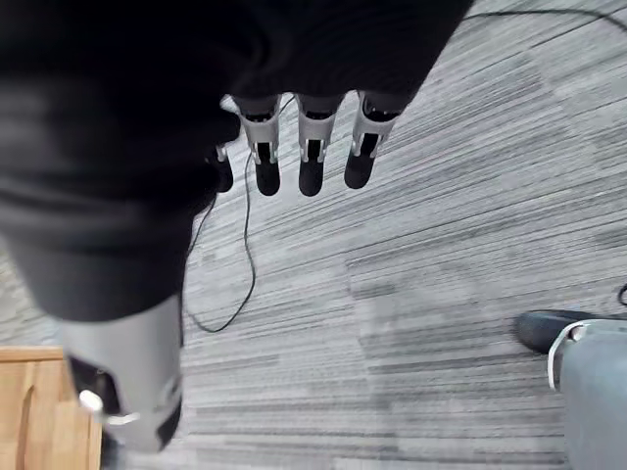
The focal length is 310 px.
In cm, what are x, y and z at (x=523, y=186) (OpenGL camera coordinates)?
(35.3, 10.6, -50.2)

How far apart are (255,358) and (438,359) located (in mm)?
398

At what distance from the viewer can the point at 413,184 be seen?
0.589 m

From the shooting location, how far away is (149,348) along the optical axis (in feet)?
0.230

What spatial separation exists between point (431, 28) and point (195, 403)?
0.896 metres

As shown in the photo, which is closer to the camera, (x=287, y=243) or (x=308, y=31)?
(x=308, y=31)

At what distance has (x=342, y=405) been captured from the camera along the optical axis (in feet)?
1.945

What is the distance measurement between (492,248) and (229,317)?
59.2 centimetres

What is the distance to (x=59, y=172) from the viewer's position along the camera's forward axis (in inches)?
1.83

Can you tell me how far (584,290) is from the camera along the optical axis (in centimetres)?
44.5

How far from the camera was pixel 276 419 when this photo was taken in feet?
2.167

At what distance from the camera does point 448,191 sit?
0.556 m

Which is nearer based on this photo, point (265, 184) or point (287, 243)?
point (265, 184)

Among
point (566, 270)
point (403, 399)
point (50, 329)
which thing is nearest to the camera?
point (566, 270)

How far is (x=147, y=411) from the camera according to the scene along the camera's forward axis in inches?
3.01

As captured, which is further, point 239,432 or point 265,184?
point 239,432

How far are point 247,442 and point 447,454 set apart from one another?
1.376 feet

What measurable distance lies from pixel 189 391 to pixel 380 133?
2.808 ft

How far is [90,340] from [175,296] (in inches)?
0.73

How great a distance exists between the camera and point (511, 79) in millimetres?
539

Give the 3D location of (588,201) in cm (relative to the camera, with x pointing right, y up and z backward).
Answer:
(42.2, 7.6, -46.0)

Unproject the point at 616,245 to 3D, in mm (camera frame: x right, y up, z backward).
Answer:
(443, 9, -436)

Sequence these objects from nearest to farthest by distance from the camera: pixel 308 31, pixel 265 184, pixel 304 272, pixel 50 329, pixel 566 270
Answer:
pixel 308 31, pixel 265 184, pixel 566 270, pixel 304 272, pixel 50 329
